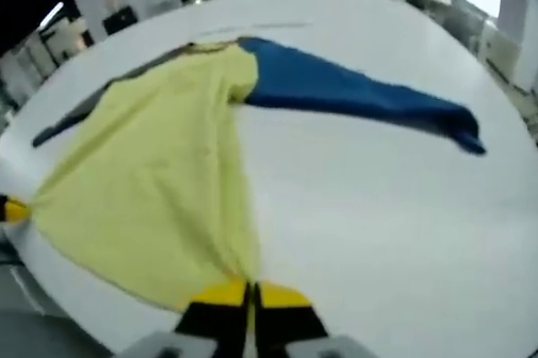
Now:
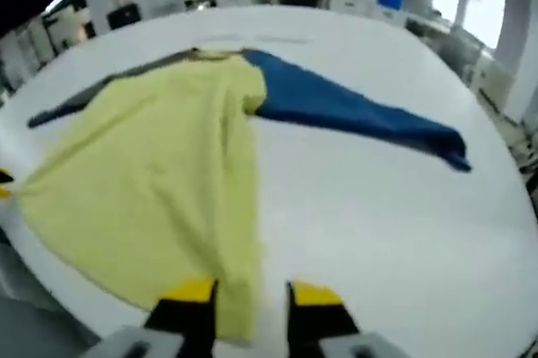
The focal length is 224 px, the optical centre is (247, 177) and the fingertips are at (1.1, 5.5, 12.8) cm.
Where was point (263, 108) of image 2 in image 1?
[256, 95]
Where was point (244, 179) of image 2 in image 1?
[240, 174]
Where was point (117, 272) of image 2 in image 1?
[128, 272]
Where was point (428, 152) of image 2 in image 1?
[438, 134]
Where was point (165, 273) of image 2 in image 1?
[172, 271]
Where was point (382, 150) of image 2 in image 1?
[386, 133]
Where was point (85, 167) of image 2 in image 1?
[91, 176]
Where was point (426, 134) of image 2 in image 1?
[434, 113]
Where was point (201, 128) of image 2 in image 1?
[199, 121]
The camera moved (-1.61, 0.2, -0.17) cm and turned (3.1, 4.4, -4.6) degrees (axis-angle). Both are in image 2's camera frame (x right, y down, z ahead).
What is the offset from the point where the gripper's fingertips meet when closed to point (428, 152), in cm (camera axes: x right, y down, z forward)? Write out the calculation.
In image 1: (438, 134)
Lens distortion: too large to triangulate
Estimated depth ≈ 19.6 cm
Right of the camera ≈ 21.1 cm
Down from the camera ≈ -2.8 cm
Offset = (right, down, depth) − fingertips = (21.1, -2.8, 19.6) − (1.1, 5.5, 12.8) = (20.0, -8.3, 6.8) cm
Would closing now pinch that exact spot? no
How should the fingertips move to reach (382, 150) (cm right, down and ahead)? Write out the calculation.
In image 1: (386, 133)
Lens distortion: large, but it mostly cancels out here
Corrected for the turn = (386, 133) rotated by (-3.1, -4.4, 4.6) degrees = (365, 157)
Shift in x = 365 − 382 = -17 px
Pixels from centre = 365 − 247 = 118 px
Depth = (focal length × move right − pixels from centre × move ahead) ÷ shift = (224 × (-1.61) − 118 × (-0.17)) ÷ (-17) = (-360.64 − (-20.06)) ÷ (-17) = -340.58 ÷ (-17) = 20.0 cm
Right of the camera ≈ 14.0 cm
Down from the camera ≈ -2.8 cm
Offset = (right, down, depth) − fingertips = (14.0, -2.8, 20.0) − (1.1, 5.5, 12.8) = (12.9, -8.3, 7.2) cm
Would closing now pinch that exact spot? no
